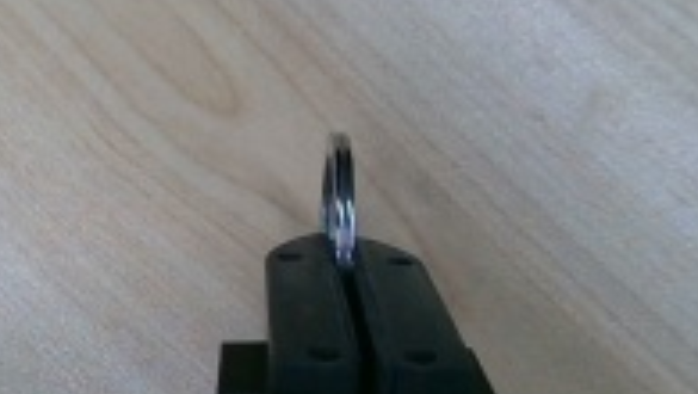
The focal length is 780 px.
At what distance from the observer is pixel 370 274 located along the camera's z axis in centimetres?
9.6

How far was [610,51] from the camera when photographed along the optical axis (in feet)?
0.440

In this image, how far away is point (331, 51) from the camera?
0.436ft

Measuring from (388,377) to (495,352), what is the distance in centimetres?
5.5

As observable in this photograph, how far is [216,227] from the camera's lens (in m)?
0.129

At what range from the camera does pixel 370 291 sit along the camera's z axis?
3.64 inches

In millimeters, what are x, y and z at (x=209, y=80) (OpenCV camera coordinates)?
(-24, -19, 132)

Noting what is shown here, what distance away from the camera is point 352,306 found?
9.4 cm

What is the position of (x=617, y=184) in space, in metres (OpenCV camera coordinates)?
(0.043, -0.002, 0.132)

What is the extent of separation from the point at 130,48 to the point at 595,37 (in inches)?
3.03

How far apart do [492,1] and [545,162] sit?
0.092ft

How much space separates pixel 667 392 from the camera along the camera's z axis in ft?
0.420

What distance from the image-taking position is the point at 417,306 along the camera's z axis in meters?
0.089
